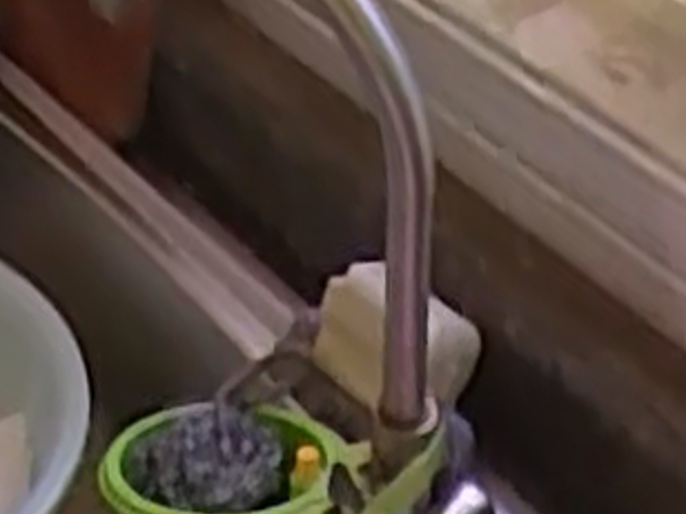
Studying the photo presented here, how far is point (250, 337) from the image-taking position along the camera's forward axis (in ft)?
2.756

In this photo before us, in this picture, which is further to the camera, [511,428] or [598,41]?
[598,41]

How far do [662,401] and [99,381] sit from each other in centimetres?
38.4

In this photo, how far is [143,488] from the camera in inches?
27.78

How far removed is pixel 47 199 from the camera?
3.120 feet

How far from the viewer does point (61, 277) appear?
96.2 cm

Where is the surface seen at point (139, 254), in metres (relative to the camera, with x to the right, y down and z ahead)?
(-0.112, -0.001, 0.903)

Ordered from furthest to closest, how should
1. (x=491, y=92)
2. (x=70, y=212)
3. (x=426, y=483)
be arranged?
(x=70, y=212)
(x=491, y=92)
(x=426, y=483)

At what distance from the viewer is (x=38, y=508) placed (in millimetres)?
821

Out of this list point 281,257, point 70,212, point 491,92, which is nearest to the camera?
point 491,92

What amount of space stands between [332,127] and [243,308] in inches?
4.22

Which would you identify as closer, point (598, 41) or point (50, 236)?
point (598, 41)

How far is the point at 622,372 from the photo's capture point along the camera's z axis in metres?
0.706

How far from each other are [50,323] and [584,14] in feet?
1.135

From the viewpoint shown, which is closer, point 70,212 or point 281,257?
point 281,257

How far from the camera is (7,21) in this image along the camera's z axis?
1.061 meters

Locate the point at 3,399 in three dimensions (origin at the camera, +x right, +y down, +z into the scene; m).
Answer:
(-0.198, 0.083, 0.952)

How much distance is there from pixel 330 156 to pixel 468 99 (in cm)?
9.6

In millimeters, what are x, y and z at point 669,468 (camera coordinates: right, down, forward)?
(133, 86, 668)

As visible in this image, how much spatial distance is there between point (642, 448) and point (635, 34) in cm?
26.3

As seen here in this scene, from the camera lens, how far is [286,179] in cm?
85.6

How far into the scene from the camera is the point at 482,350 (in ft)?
2.354

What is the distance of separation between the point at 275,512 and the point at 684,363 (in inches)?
7.24
